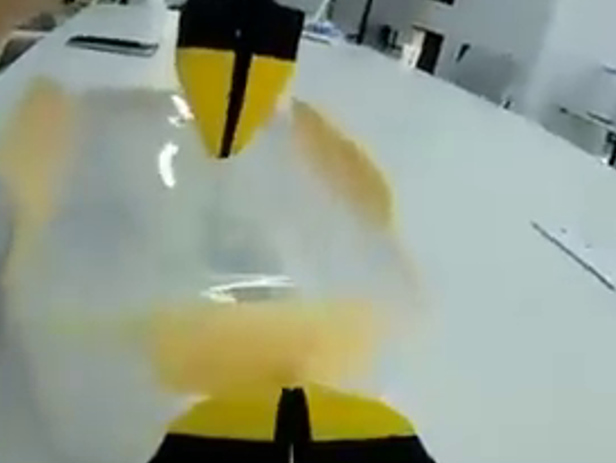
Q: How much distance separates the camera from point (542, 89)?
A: 2557 mm
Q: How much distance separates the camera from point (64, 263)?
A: 224 mm
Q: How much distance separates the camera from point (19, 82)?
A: 472 mm
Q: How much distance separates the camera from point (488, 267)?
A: 341 mm
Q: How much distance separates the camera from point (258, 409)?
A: 98 mm
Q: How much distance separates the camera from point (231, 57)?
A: 175 mm
